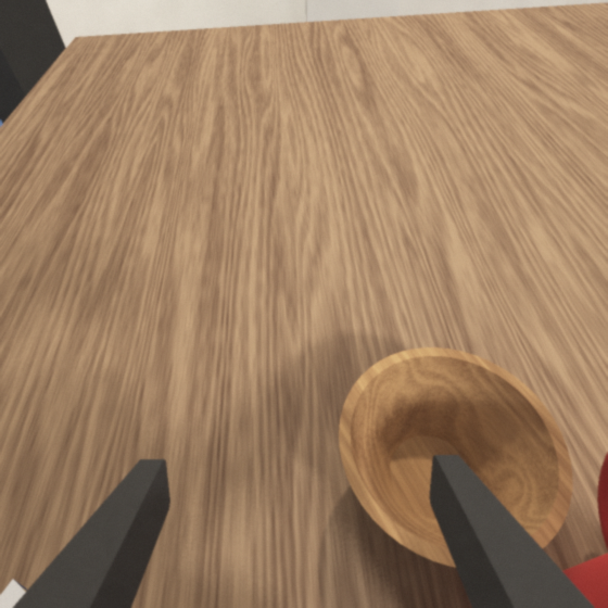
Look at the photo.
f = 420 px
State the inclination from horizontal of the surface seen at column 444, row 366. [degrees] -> 69 degrees
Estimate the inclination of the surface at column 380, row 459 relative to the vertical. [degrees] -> 30 degrees
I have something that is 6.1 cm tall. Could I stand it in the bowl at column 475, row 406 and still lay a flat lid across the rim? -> no
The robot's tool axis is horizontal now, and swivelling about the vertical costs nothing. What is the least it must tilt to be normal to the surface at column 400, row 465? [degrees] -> 90 degrees
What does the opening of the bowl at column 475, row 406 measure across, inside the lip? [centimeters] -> 7.2 cm
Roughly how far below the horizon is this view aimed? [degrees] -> 49 degrees
